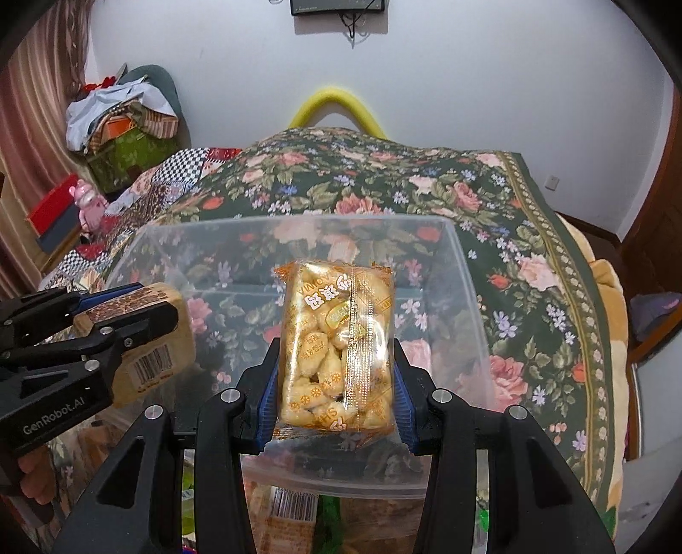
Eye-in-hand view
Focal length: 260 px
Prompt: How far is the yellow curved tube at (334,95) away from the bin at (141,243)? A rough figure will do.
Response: roughly 119 centimeters

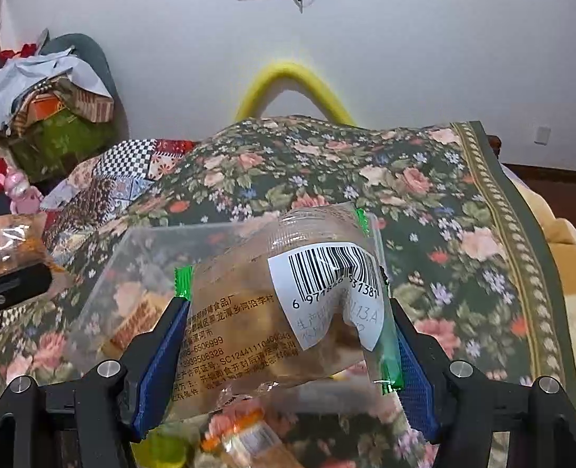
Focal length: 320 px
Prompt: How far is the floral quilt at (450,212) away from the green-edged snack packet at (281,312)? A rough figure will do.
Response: roughly 35 centimeters

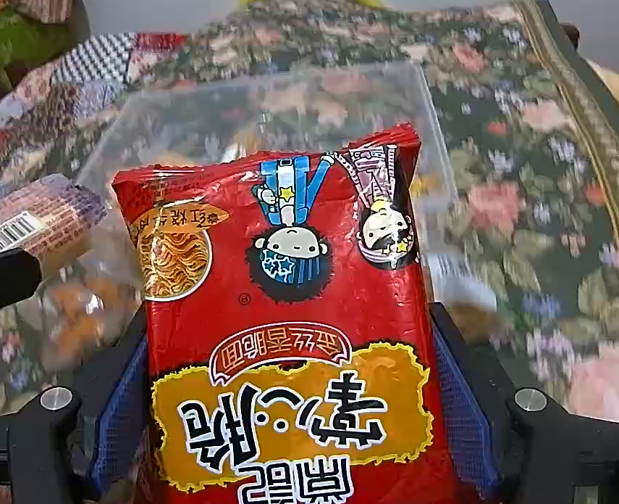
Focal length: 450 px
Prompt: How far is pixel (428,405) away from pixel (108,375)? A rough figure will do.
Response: roughly 7 centimeters

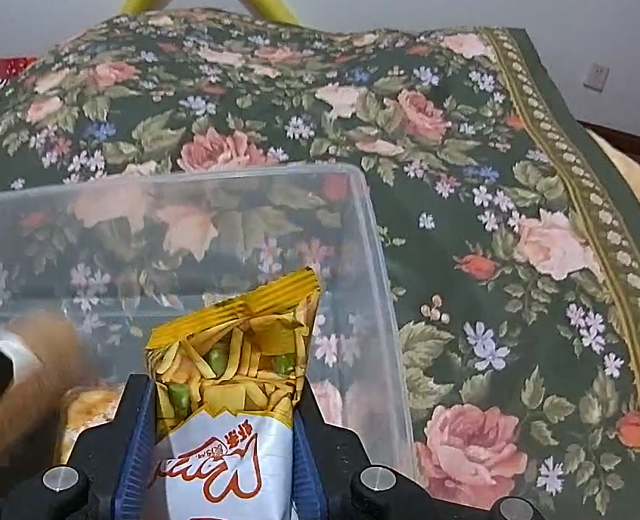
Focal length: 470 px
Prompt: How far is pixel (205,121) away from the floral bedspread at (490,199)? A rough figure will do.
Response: roughly 19 centimeters

